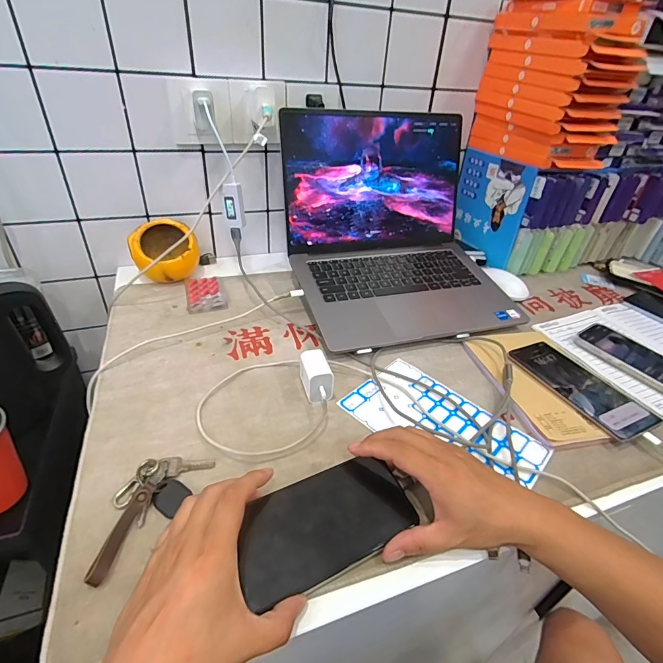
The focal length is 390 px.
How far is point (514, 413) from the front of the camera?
44.6cm

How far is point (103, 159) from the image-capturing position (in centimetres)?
58.3

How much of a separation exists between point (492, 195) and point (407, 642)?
3.239ft

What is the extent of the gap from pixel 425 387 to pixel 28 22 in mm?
655

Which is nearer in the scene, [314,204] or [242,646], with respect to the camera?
[242,646]

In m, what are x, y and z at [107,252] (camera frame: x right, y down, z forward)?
(-0.377, -0.133, 0.659)

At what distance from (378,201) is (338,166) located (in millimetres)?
89

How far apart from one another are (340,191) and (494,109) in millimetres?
332

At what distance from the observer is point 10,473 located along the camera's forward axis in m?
0.422

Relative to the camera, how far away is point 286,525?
30.4 cm

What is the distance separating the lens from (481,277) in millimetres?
657

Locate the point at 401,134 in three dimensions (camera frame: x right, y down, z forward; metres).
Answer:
(0.115, -0.323, 0.643)

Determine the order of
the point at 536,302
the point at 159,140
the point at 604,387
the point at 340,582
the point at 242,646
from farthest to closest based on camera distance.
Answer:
the point at 536,302 > the point at 159,140 > the point at 604,387 > the point at 340,582 > the point at 242,646

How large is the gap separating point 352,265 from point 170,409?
35.6 cm

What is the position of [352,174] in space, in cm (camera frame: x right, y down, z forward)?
(3.4, -25.4, 63.2)

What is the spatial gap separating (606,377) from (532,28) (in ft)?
1.771

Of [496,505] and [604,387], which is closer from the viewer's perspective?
[496,505]

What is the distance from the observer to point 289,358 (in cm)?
50.0

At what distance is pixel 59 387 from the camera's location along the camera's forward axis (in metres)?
0.560

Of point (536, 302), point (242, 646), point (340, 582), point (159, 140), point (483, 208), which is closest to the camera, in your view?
point (242, 646)

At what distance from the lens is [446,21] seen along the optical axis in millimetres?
650

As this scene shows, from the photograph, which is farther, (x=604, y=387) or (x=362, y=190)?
(x=362, y=190)

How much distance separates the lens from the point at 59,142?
55.3 centimetres
